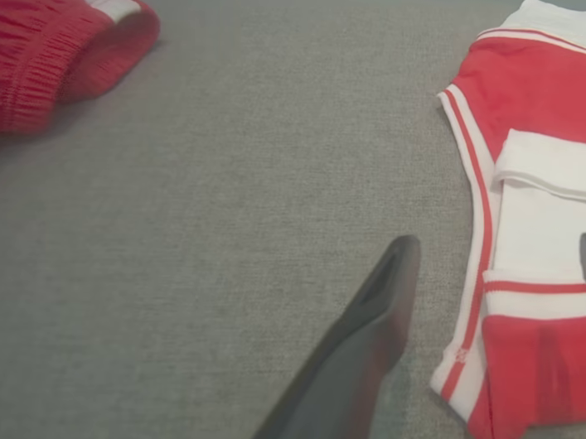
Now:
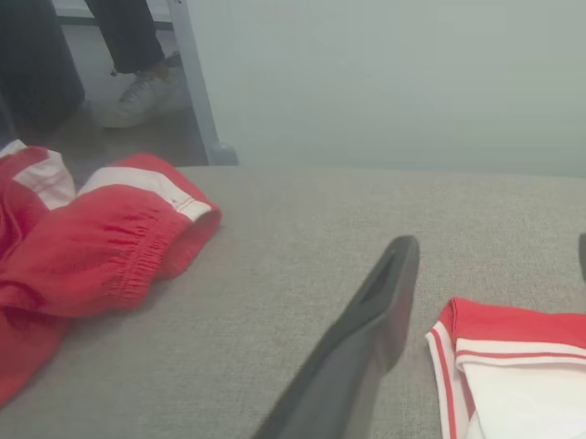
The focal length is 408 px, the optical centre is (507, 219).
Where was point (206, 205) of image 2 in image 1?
[134, 3]
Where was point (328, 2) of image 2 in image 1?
out of view
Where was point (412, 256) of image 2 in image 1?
on the gripper
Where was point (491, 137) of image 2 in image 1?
out of view
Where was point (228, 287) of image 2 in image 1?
[168, 109]
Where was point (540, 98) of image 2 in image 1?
out of view
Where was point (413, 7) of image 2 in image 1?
out of view
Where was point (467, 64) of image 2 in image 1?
out of view
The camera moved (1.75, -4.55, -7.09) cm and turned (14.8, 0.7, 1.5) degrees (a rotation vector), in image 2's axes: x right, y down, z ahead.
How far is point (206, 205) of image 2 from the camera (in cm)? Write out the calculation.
Match in image 1: (134, 3)
Lens distortion: too large to triangulate
Depth by eye ~ 30.3 cm
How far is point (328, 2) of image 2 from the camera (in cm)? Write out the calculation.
Match in image 1: out of view, so can't triangulate
Depth by eye ~ 60.0 cm
